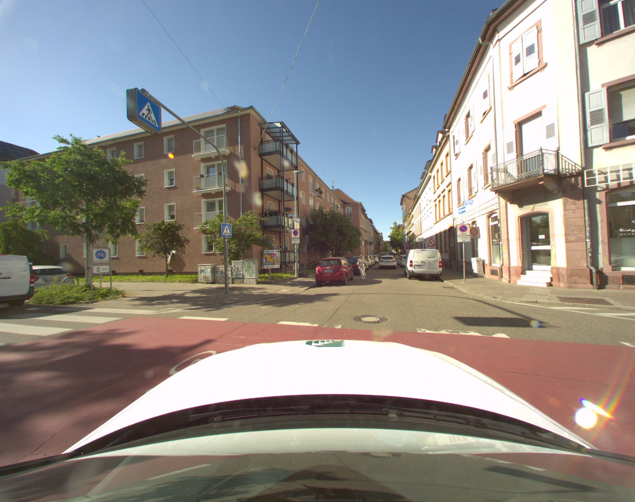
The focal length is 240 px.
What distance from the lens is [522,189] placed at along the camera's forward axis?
10363mm

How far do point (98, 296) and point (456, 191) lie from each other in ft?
75.7

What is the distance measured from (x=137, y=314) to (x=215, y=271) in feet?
22.3

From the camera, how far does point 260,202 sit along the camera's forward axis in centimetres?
1847

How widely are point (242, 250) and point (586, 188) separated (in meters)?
16.0

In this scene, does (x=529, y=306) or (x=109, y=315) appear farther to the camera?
(x=109, y=315)

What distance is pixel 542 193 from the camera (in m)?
9.70

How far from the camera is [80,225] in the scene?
34.8 ft

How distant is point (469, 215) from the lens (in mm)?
15914

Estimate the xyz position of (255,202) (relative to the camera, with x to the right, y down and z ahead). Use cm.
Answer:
(-501, -348, 1780)

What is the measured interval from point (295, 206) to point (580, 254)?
2132cm

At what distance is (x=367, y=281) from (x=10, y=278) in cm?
1438

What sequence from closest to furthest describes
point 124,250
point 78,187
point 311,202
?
1. point 78,187
2. point 124,250
3. point 311,202

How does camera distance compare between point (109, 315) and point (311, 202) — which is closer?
point (109, 315)

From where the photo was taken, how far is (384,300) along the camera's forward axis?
780 cm

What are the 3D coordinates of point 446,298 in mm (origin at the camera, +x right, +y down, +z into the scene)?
(4344, 1676, 8281)

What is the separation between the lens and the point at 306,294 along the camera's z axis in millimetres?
9940

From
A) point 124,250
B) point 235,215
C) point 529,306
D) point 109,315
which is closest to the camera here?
point 529,306

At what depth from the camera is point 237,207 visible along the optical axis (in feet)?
58.2

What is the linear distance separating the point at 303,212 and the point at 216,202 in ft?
36.0

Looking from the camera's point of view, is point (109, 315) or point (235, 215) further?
point (235, 215)

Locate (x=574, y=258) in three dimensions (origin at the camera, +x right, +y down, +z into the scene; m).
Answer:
(9.41, 0.32, 8.84)

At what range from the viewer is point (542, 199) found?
969 centimetres
